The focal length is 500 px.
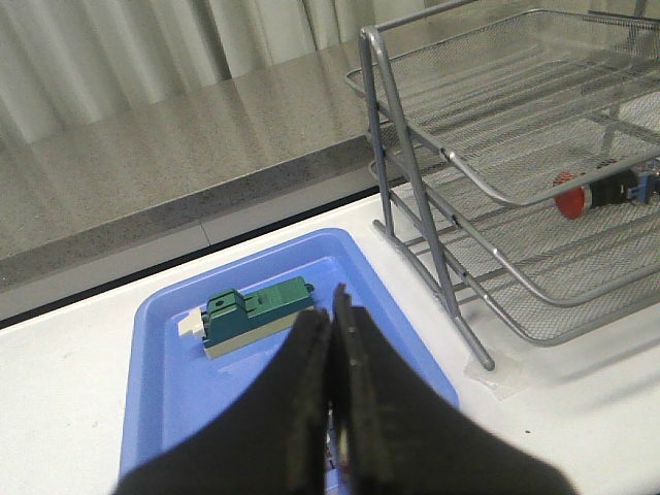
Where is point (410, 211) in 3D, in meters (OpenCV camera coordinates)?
(0.084, -0.013, 0.527)

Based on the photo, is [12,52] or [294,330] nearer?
[294,330]

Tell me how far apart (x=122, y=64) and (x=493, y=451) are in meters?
1.286

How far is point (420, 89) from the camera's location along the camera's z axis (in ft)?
1.928

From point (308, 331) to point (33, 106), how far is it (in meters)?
1.285

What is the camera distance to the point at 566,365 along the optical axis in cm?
40.9

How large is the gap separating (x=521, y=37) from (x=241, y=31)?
763 mm

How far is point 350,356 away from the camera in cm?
9.0

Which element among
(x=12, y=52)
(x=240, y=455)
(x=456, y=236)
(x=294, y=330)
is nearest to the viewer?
(x=240, y=455)

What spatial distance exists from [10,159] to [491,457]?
49.52 inches

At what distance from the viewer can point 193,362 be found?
1.717ft

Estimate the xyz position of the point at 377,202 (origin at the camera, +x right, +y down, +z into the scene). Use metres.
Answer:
(0.067, -0.031, 0.713)

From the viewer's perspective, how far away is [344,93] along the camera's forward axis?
88.7 cm

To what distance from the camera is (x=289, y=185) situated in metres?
0.700

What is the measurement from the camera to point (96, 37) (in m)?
1.150

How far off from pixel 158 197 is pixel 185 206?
0.044 m

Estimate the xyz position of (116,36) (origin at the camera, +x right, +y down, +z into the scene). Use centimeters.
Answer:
(-48.0, -42.0, 114.1)

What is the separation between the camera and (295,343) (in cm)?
9.9

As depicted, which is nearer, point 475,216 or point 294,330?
point 294,330

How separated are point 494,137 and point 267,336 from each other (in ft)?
0.973

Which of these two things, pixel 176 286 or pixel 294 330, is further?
pixel 176 286

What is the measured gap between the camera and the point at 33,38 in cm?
111.5

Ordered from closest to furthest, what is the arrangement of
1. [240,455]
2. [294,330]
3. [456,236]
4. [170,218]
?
[240,455] < [294,330] < [456,236] < [170,218]
